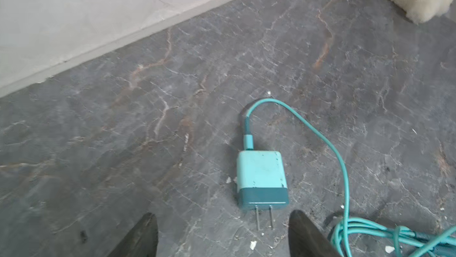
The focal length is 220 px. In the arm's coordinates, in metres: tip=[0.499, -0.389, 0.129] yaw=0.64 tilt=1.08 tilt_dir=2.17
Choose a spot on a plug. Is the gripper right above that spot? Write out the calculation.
Plug: at (261, 179)
Where the gripper would land: (215, 245)
Gap right in the image: about 0.039 m
Gap up in the image: about 0.044 m
Image right, in the arm's axes = (cos(yaw), sin(yaw)) = (cos(0.64), sin(0.64)) = (0.802, 0.597)
Image up, in the arm's axes = (-sin(yaw), cos(yaw)) = (-0.597, 0.802)
Move = gap right * image right + gap up * image up = 0.039 * (0.802, 0.597) + 0.044 * (-0.597, 0.802) = (0.005, 0.059) m
New position = tip + move = (0.499, -0.389) + (0.005, 0.059) = (0.504, -0.330) m
Distance to move = sqrt(0.005^2 + 0.059^2) = 0.059 m
Lined up (within 0.02 m)? 0.059 >= 0.02, so no
